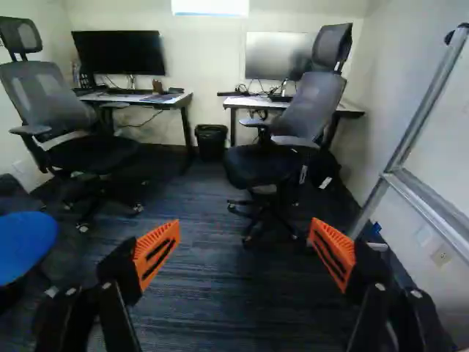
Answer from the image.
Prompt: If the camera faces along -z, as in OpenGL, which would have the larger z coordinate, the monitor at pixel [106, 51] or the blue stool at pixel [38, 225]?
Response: The blue stool

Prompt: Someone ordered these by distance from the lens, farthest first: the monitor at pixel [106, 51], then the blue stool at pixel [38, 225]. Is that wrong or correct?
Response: Correct

